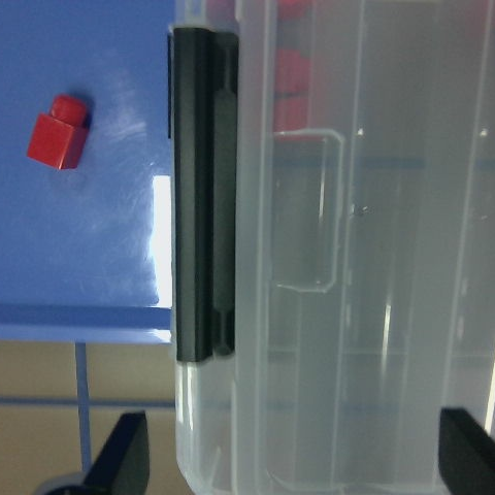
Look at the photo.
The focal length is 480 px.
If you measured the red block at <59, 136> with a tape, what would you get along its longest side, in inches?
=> 2.3 in
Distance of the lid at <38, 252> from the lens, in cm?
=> 43.4 cm
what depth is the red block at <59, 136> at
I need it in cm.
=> 38.4 cm
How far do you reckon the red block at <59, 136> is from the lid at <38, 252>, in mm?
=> 112 mm
